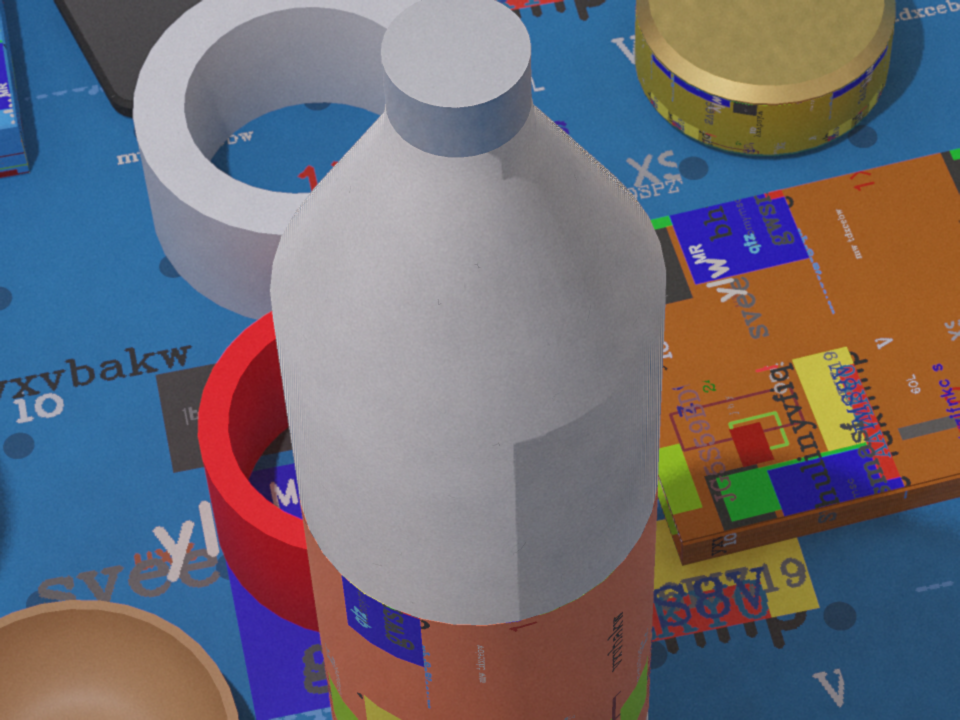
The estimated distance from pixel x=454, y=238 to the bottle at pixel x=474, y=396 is 37 millimeters.
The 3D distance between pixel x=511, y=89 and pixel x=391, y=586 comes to 151 millimeters.
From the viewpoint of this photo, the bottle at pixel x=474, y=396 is 619 millimeters away.
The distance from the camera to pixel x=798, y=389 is 894 millimeters.
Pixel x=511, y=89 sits 579 millimeters from the camera.
